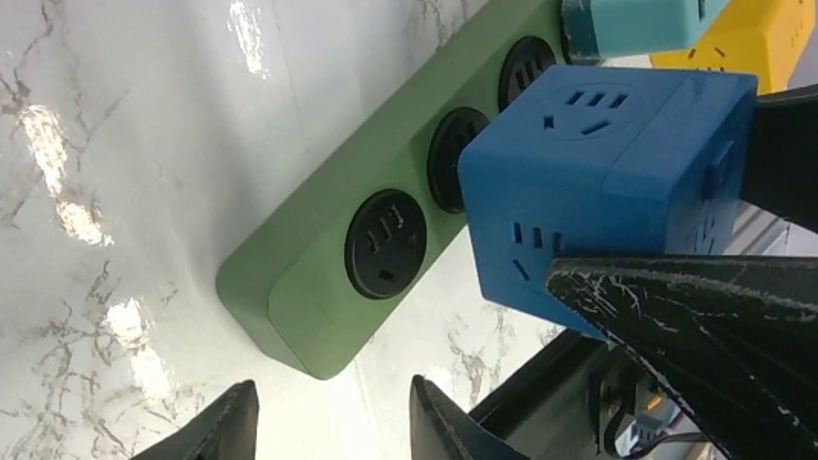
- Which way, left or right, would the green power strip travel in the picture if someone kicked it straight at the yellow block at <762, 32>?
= right
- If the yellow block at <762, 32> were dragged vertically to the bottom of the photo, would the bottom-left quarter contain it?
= no
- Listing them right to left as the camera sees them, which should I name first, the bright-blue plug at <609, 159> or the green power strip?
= the bright-blue plug
